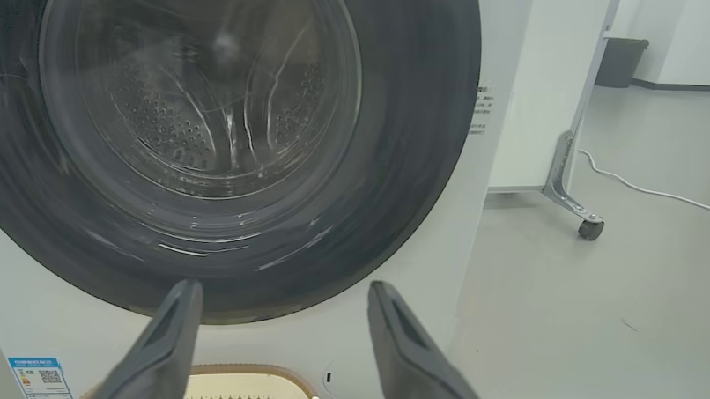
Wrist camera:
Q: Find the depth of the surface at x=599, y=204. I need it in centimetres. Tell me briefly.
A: The surface at x=599, y=204 sits 139.6 centimetres from the camera.
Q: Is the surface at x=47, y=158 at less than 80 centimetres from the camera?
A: Yes
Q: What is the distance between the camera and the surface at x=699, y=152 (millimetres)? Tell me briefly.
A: The surface at x=699, y=152 sits 1938 millimetres from the camera.
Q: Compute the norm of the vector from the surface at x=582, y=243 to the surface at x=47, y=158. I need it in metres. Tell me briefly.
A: The distance from the surface at x=582, y=243 to the surface at x=47, y=158 is 1.164 metres.
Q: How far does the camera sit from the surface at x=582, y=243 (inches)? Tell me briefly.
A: The surface at x=582, y=243 sits 45.8 inches from the camera.
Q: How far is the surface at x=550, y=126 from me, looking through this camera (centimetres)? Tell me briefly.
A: The surface at x=550, y=126 has a depth from the camera of 123.3 centimetres.
